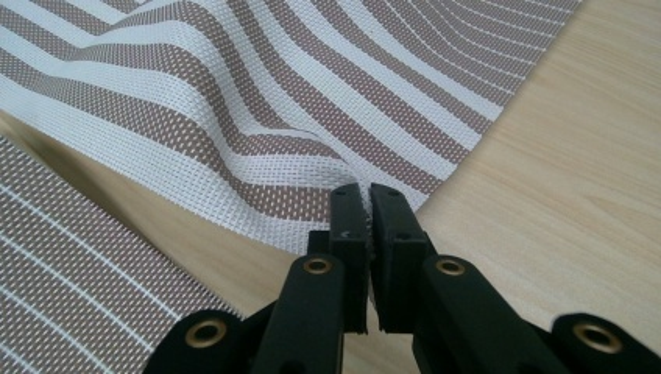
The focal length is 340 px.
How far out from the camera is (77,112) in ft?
0.52

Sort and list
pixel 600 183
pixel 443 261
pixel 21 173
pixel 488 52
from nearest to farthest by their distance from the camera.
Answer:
1. pixel 443 261
2. pixel 21 173
3. pixel 600 183
4. pixel 488 52

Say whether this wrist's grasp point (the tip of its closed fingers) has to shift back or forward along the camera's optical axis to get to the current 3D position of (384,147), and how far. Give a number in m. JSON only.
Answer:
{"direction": "forward", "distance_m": 0.050}

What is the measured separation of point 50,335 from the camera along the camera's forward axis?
0.311 ft

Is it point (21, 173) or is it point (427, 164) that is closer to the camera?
point (21, 173)

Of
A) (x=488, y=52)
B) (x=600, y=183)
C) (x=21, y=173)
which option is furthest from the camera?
(x=488, y=52)

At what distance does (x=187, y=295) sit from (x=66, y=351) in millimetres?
33

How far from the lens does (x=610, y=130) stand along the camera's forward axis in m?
0.17

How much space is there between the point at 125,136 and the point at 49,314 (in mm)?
68

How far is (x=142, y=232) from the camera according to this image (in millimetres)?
144

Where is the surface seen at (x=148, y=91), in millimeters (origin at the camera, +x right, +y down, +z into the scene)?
(-74, -39, 138)

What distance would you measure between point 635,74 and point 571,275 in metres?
0.13

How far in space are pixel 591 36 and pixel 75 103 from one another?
11.36 inches

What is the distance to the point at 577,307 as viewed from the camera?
0.13 m

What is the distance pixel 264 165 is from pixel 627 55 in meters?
0.22

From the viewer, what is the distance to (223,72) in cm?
15.2

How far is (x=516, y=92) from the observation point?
0.18 m

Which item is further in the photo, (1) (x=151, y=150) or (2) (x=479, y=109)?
(2) (x=479, y=109)

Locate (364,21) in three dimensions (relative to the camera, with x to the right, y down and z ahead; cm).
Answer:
(2.0, -9.6, 19.6)

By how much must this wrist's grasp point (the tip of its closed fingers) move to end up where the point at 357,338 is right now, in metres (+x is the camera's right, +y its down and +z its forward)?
(0.002, 0.051, 0.014)

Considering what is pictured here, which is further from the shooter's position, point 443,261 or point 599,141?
point 599,141

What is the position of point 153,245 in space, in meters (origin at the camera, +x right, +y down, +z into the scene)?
(-0.074, 0.025, 0.141)

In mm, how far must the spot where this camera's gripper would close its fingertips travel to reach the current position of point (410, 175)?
51

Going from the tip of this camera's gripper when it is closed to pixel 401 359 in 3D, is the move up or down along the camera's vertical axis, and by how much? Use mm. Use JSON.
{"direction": "down", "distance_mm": 57}

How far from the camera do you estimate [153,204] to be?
0.15m

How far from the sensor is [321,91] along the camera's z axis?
17.6 centimetres

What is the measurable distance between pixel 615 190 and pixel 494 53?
0.10 m
